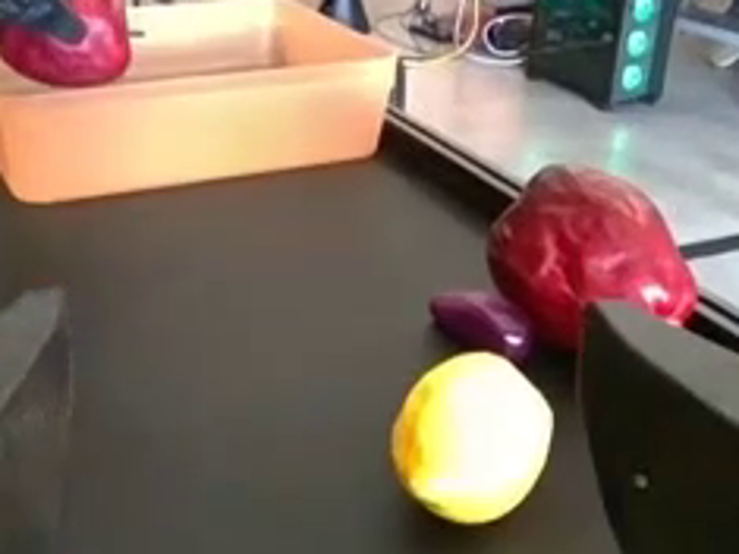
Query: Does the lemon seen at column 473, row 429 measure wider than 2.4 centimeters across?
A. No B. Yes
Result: B. Yes
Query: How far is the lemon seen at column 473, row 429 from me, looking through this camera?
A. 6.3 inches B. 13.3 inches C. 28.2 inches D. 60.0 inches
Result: B. 13.3 inches
